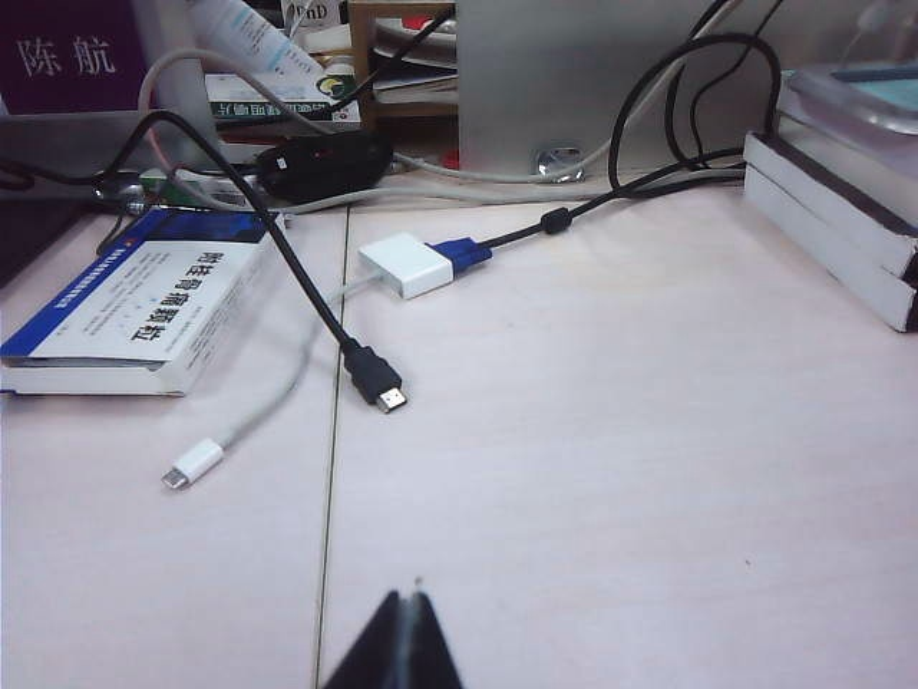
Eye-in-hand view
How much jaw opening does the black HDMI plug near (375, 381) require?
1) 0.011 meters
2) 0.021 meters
2
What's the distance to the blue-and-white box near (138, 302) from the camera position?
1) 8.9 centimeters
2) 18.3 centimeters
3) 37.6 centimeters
3
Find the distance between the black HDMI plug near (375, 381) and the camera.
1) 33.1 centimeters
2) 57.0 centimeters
1
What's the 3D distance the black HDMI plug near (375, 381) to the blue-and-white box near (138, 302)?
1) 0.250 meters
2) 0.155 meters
2
